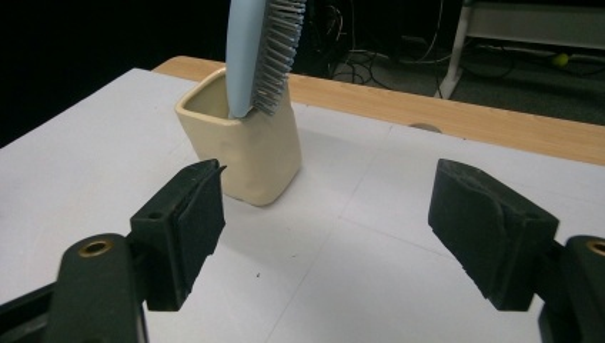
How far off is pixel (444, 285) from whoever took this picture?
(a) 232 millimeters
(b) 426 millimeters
a

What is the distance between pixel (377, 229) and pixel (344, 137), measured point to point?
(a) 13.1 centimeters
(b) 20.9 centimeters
a

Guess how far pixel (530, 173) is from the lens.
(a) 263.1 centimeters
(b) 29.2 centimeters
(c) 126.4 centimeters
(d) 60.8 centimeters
b

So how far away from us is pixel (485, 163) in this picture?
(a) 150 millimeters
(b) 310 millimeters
b

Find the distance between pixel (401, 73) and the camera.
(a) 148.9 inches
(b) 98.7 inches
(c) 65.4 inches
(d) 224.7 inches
c

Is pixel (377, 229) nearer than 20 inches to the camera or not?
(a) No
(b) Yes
b

